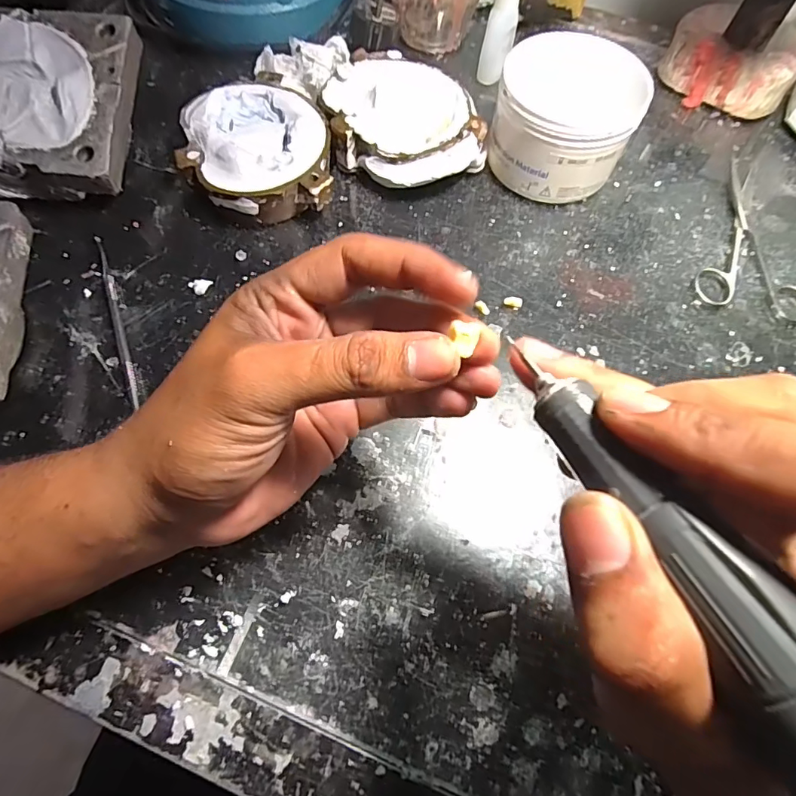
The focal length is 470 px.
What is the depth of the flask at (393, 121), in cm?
32.9
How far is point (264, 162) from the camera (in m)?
0.29
